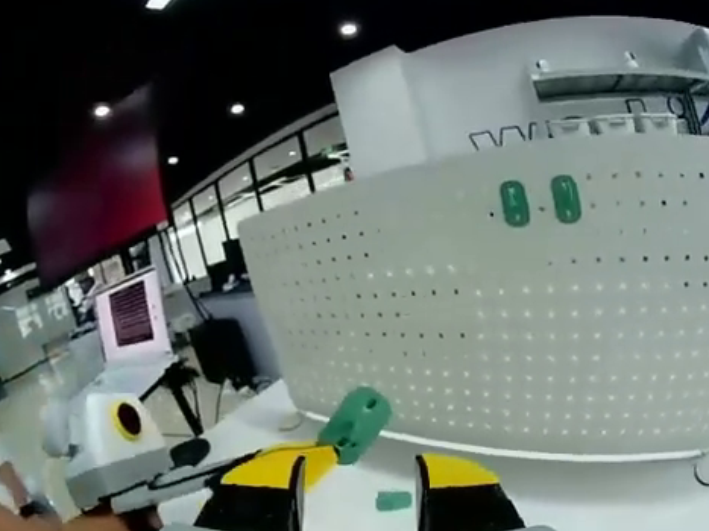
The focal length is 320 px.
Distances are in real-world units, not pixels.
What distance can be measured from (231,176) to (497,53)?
429.0cm

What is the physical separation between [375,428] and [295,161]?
4304 mm

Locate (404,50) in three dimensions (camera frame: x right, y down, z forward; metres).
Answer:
(0.447, -2.026, 2.482)

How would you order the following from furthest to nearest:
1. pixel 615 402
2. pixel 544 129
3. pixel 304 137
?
pixel 304 137 → pixel 544 129 → pixel 615 402

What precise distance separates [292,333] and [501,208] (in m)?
0.368

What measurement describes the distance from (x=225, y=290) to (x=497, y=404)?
266.8cm

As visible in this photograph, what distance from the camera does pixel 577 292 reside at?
254 mm

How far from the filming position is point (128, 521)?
9.9cm

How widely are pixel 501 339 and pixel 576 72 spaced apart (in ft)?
6.920

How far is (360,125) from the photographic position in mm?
2702

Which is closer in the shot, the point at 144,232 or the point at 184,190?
the point at 144,232

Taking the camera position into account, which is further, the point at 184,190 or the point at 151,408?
the point at 184,190

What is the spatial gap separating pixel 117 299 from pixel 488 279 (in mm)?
918

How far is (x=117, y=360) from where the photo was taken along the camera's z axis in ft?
2.401

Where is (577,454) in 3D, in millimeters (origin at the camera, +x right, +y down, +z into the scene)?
(280, 224, 274)

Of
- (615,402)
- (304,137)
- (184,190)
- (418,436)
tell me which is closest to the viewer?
(615,402)

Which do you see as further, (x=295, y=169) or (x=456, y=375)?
(x=295, y=169)

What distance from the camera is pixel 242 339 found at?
8.159ft

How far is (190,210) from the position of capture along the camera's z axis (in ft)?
18.854

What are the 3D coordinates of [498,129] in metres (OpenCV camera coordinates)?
(1.152, -1.143, 2.268)

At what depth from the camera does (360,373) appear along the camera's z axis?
0.442m

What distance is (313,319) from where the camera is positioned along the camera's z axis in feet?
1.531

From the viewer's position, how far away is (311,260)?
0.437 metres
